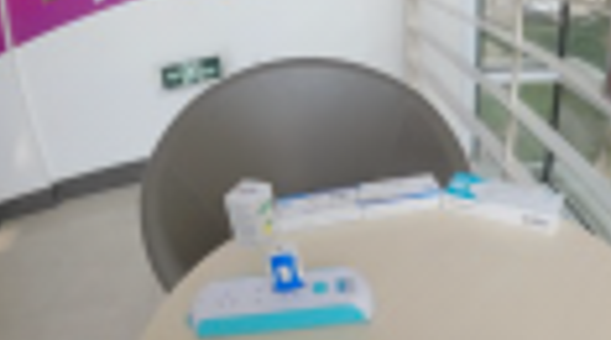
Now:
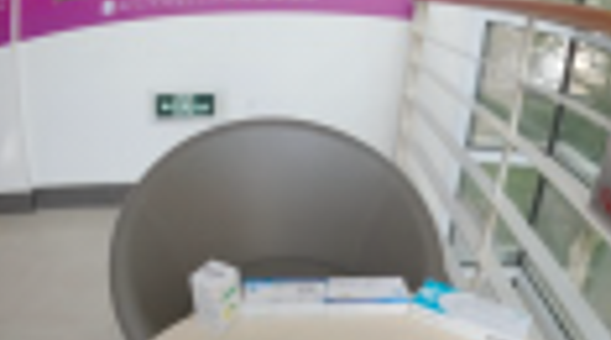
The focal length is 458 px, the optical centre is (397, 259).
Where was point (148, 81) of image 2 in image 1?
[151, 56]
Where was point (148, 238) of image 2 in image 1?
[176, 192]
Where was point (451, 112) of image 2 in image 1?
[457, 33]
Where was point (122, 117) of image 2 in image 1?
[130, 96]
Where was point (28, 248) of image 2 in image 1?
[57, 240]
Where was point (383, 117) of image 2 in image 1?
[390, 50]
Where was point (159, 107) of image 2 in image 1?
[165, 78]
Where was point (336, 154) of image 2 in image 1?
[349, 84]
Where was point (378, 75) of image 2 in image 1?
[379, 12]
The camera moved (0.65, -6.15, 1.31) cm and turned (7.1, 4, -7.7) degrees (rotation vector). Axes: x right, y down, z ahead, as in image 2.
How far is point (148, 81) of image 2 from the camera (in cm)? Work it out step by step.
Same point in image 1: (151, 56)
Lens distortion: too large to triangulate
Depth by eye ≈ 198.4 cm
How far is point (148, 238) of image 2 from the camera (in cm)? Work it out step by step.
Same point in image 1: (176, 192)
Lens distortion: too large to triangulate
Depth by eye ≈ 97.3 cm
